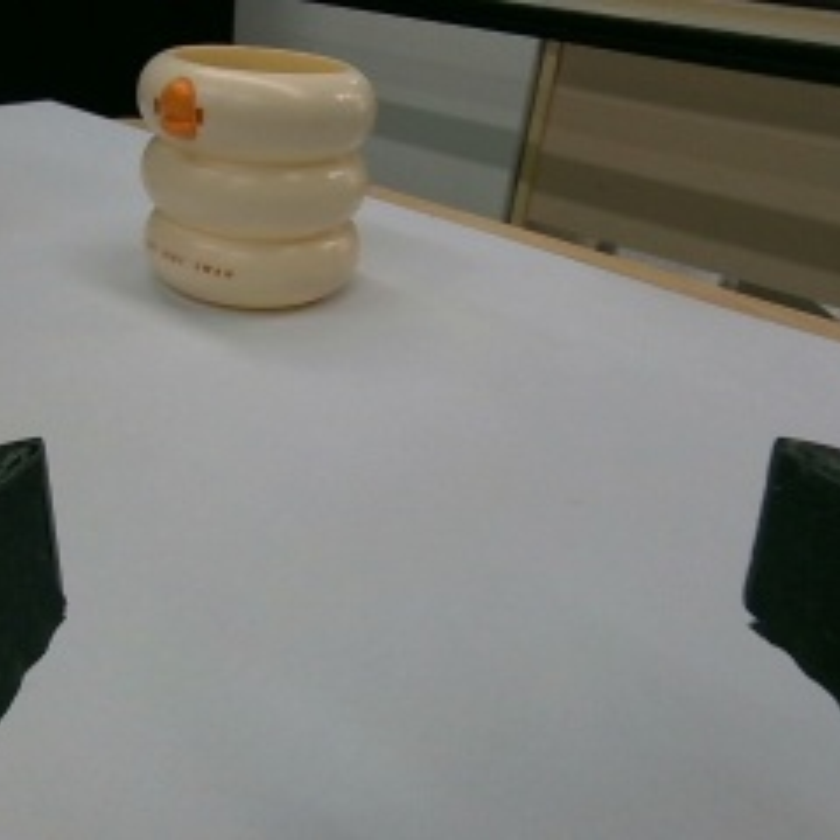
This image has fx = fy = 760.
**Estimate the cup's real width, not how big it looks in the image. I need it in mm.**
97 millimeters.

